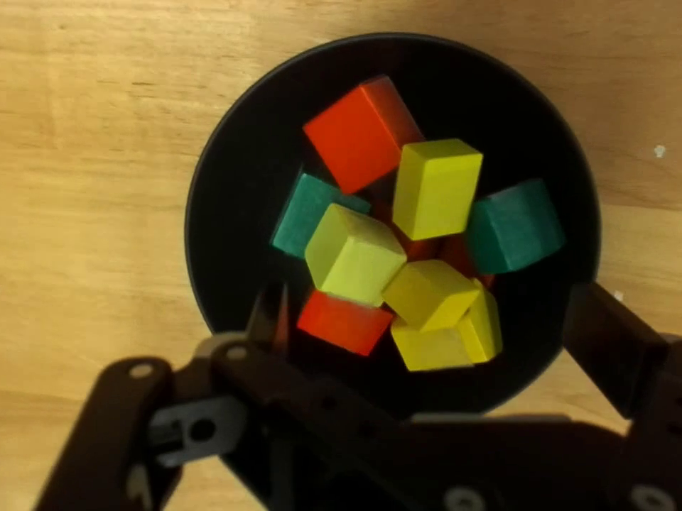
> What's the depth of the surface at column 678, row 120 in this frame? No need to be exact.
The surface at column 678, row 120 sits about 256 mm away.
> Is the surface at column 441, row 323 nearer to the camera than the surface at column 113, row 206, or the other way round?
The surface at column 441, row 323 is closest.
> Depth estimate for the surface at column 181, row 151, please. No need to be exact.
278 mm, roughly.
